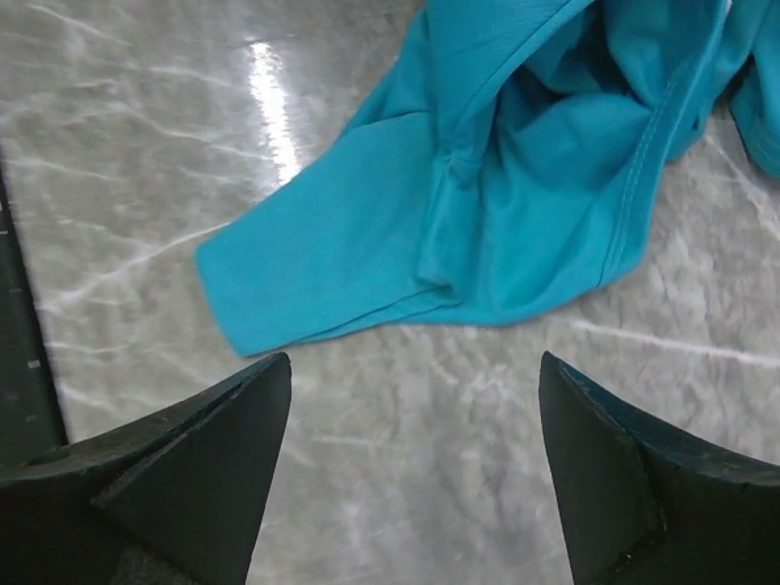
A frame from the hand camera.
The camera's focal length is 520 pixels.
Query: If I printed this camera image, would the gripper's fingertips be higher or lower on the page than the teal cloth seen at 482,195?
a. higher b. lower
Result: b.
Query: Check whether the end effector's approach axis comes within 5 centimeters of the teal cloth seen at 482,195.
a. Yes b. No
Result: a.
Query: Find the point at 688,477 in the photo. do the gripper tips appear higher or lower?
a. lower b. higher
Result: b.
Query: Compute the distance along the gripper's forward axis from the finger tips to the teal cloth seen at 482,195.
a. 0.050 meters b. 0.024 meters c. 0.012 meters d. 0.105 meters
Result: d.
